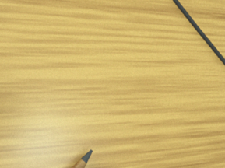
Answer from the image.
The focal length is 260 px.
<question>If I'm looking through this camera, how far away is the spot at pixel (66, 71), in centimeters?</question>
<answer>19.5 cm</answer>
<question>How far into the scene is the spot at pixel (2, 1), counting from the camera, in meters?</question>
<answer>0.187 m</answer>
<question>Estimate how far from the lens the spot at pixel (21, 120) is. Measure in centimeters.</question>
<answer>17.6 cm</answer>
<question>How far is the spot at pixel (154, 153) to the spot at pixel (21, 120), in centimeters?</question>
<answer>10.9 cm</answer>
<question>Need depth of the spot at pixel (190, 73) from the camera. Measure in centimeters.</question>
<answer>23.8 cm</answer>
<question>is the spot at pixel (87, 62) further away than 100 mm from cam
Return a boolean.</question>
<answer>true</answer>
